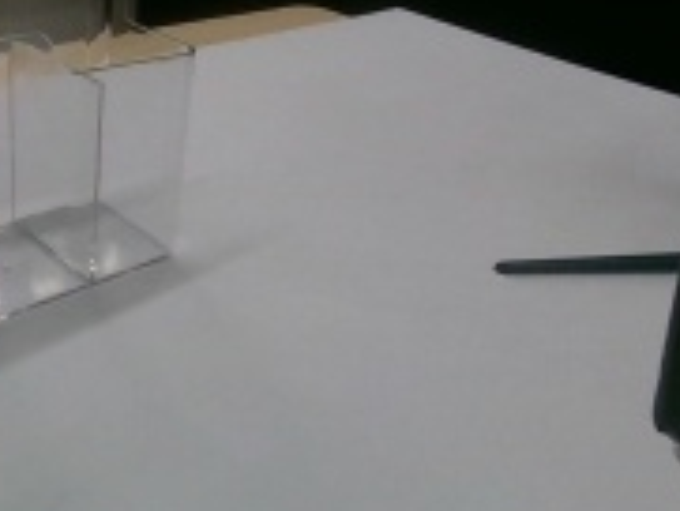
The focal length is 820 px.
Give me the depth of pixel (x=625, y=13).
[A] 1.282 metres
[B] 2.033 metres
[A]
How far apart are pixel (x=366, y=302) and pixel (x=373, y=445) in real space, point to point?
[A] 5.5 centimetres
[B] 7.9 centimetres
[B]
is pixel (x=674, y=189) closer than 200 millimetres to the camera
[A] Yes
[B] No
[B]
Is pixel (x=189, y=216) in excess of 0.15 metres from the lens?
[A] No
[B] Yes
[B]
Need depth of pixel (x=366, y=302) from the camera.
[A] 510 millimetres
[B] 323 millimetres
[B]
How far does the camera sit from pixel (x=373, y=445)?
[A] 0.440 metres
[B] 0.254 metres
[B]
